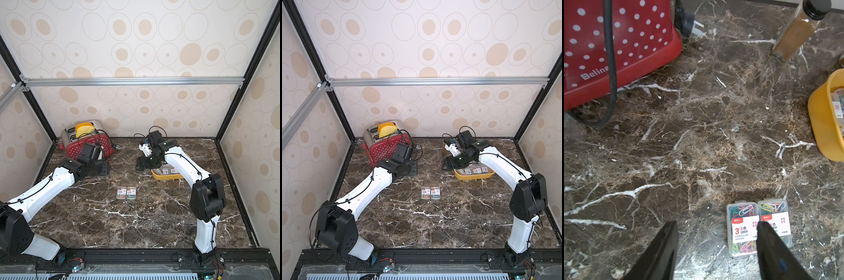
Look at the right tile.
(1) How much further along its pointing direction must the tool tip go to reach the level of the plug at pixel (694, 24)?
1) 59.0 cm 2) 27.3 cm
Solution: 2
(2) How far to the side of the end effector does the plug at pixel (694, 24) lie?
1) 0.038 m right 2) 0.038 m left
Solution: 2
